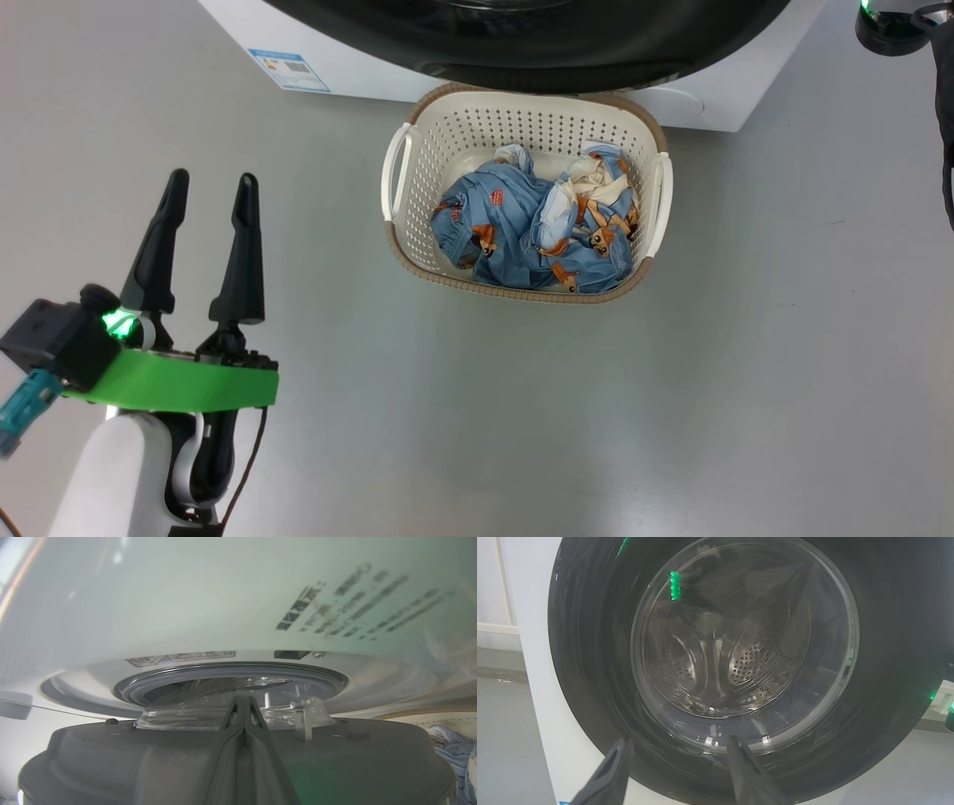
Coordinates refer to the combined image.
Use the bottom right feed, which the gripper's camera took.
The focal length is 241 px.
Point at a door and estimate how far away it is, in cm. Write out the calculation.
Pixel: (594, 653)
Edge pixels: (555, 671), (941, 671)
Span in the image = 941 - 555 = 386 px
Physical span ≈ 48.6 cm
Depth = focal length * physical span / span in the image = 241 * 48.6 / 386 = 30.3 cm
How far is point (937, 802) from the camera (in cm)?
76.8
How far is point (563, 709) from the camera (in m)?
0.363
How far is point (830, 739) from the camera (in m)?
0.356
